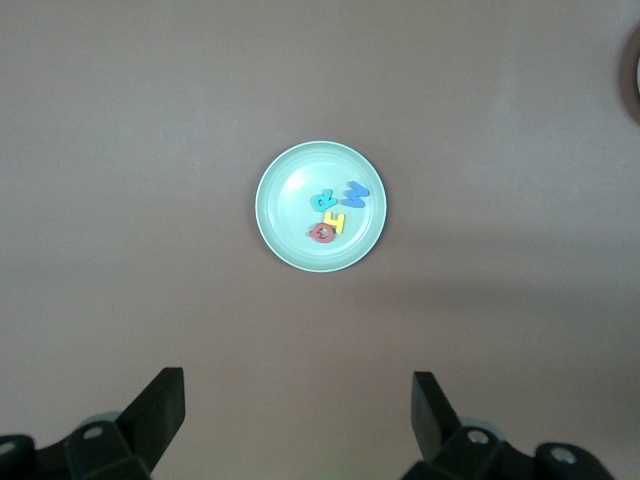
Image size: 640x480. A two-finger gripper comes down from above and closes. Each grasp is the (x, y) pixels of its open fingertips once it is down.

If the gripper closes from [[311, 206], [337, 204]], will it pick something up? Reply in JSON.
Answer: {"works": true}

